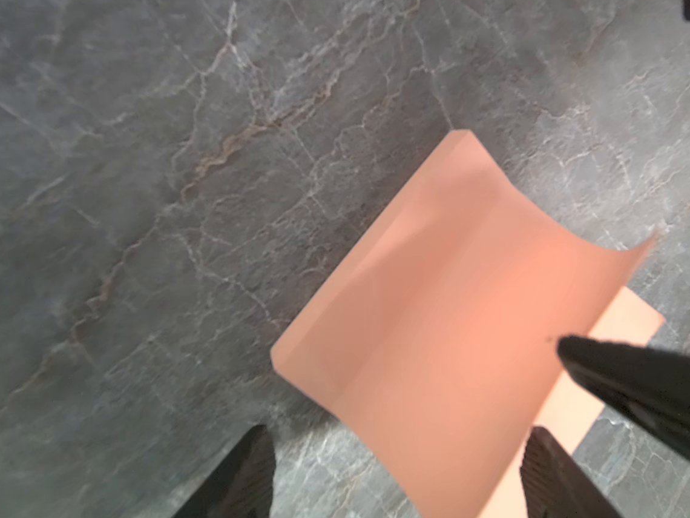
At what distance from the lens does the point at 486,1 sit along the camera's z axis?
10.9cm

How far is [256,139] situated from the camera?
0.332 feet

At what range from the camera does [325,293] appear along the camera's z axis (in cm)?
11.1

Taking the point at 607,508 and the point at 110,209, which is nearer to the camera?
the point at 607,508

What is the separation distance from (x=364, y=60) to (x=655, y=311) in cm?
13.9

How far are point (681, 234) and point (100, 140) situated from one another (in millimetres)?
193

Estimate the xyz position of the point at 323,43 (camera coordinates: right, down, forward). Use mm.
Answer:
(-5, -52, 101)

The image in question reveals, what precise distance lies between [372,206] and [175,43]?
0.194 feet

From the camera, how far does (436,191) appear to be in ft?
0.369

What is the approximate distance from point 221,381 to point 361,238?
0.161 ft

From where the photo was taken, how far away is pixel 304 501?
12.2 centimetres

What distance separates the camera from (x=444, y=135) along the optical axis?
4.45 inches

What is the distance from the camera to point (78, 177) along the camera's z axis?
3.70 inches

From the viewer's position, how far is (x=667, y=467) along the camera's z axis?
6.44 inches

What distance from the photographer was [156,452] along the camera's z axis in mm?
109

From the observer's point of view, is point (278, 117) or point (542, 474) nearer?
point (542, 474)

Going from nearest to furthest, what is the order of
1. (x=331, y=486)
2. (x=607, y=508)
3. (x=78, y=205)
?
(x=607, y=508)
(x=78, y=205)
(x=331, y=486)

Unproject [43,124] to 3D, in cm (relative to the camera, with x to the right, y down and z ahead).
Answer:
(-6.2, -2.7, 9.1)

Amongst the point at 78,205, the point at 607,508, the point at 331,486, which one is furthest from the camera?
the point at 331,486

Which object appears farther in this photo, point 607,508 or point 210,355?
point 210,355

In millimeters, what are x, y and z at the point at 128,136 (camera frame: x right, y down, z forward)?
(-48, -26, 95)

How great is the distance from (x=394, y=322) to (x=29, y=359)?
8.3cm

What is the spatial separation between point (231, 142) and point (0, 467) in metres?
0.083
